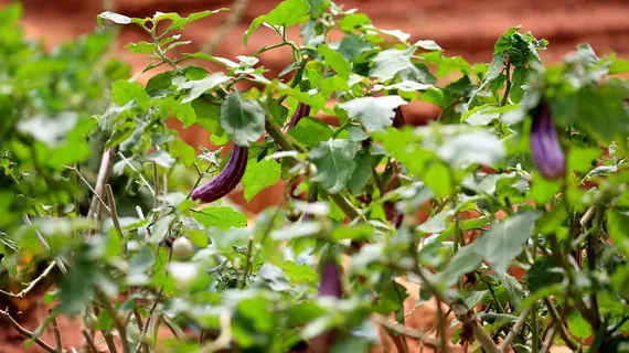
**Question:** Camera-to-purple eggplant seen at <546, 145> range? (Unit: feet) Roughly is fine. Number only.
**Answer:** 5

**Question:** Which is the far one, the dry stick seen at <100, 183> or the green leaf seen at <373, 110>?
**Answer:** dry stick

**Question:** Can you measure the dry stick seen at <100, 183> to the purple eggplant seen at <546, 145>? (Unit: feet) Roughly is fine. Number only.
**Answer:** 4

